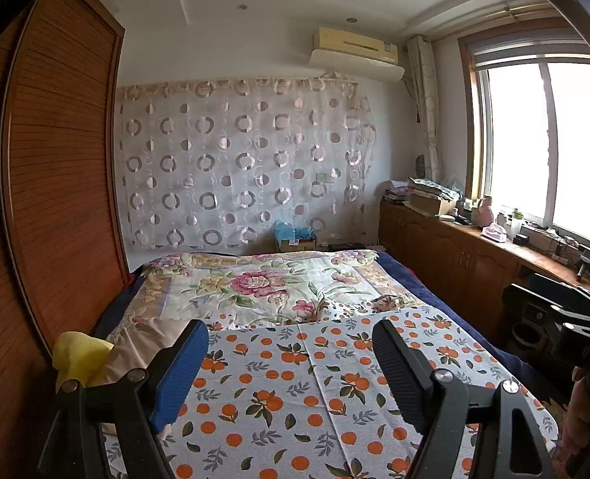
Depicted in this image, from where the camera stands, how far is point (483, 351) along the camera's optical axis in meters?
0.36

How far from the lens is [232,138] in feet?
6.02

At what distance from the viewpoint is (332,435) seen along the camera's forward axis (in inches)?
9.54

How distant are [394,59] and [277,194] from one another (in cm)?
165.6

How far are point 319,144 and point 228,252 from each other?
1171 millimetres

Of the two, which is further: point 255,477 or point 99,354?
point 99,354

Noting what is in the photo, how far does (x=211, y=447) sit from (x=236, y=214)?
1.89 meters

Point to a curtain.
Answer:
(246, 162)

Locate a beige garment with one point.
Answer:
[138, 348]

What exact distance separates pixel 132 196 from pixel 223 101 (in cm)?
103.9

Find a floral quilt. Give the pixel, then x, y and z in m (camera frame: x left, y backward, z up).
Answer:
[263, 282], at (0.147, -1.178, -0.200)

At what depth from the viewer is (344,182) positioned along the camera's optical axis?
2.13 m

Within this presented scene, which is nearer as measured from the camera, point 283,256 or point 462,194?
point 283,256

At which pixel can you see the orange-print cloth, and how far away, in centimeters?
(296, 415), 27.5 centimeters

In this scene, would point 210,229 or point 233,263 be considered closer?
point 233,263

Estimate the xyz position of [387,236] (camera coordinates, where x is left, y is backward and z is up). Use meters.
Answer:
(-0.822, -2.187, 0.038)

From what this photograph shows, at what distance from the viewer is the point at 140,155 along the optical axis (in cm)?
167.8

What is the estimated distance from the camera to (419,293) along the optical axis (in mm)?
1098

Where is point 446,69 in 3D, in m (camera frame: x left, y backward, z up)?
(-1.312, -1.570, 1.503)

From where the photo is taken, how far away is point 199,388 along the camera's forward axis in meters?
0.31

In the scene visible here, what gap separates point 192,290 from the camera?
1.06 m
